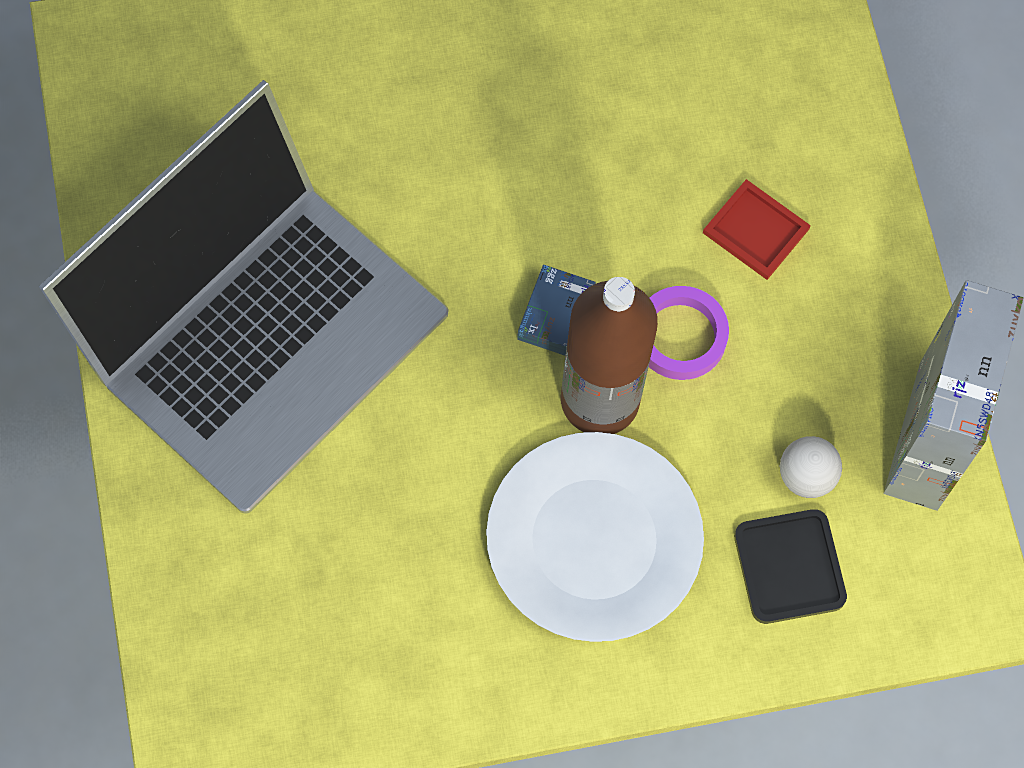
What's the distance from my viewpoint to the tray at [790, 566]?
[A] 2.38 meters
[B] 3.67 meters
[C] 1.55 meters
A
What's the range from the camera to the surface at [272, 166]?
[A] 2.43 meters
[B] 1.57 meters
A
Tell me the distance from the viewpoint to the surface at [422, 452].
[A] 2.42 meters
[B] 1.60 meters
A
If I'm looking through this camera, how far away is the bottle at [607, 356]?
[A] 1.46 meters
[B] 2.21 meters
B
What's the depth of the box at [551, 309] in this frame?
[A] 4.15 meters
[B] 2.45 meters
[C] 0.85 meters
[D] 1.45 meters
B
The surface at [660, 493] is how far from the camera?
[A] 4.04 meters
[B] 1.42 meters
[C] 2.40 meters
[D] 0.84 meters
C
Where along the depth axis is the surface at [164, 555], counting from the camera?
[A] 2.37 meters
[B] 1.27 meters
A
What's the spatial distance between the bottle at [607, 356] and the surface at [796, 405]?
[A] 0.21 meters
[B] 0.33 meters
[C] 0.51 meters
B
